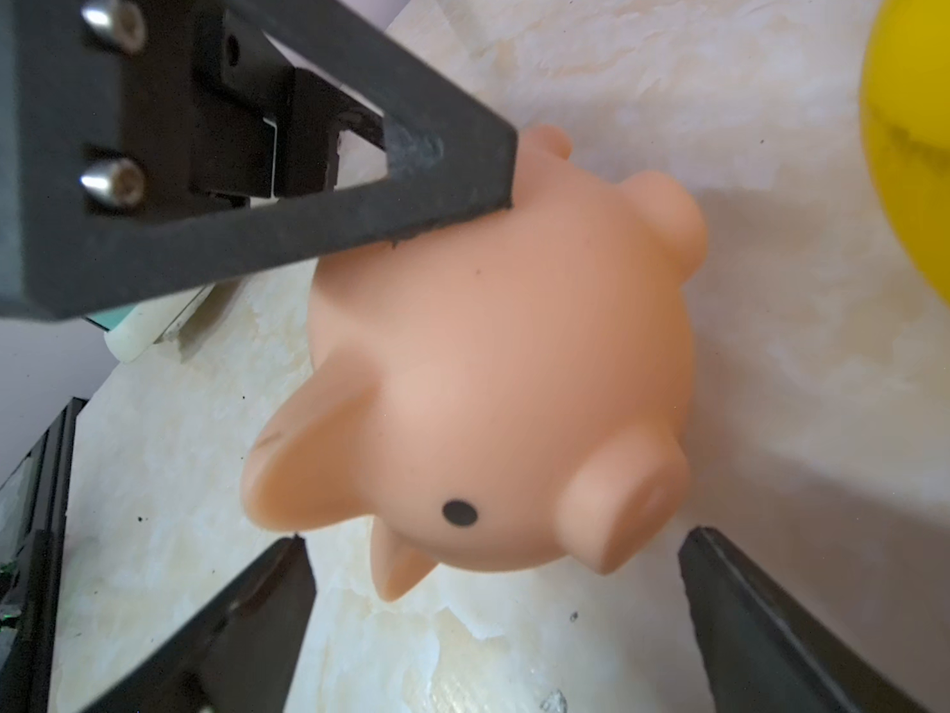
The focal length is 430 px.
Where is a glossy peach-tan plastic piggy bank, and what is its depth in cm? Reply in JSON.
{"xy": [484, 420], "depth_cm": 8.0}
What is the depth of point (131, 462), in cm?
35.7
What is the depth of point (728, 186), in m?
0.183
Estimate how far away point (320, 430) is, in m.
0.083
